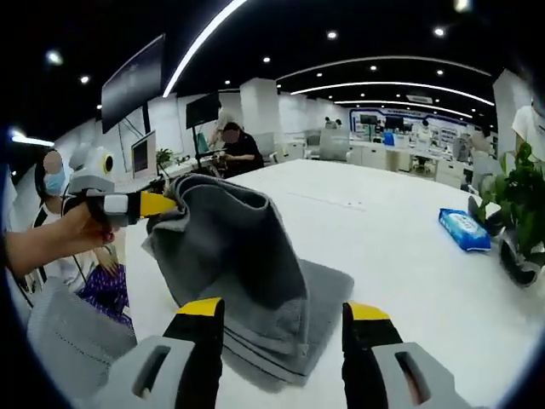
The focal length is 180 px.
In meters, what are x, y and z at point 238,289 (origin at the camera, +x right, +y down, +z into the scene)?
(-0.054, 0.090, 0.216)

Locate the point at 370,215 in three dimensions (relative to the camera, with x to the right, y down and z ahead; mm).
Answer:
(238, -11, 436)

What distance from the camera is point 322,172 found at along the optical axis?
0.894 metres

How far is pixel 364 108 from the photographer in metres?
5.081

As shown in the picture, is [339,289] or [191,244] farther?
[339,289]

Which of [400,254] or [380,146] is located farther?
[380,146]

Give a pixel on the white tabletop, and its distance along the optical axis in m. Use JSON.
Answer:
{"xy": [400, 247], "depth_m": 0.303}

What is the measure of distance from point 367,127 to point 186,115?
5.172 meters

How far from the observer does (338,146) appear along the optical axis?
2235 millimetres

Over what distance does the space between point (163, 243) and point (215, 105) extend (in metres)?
1.878

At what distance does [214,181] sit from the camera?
7.48 inches

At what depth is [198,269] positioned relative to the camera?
0.206 meters

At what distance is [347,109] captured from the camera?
17.643ft

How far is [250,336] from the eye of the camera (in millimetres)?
174

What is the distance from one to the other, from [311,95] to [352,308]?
665.3 centimetres

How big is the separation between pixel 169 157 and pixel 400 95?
6.756 metres

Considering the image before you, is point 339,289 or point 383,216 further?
point 383,216

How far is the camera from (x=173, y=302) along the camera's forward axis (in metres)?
0.230
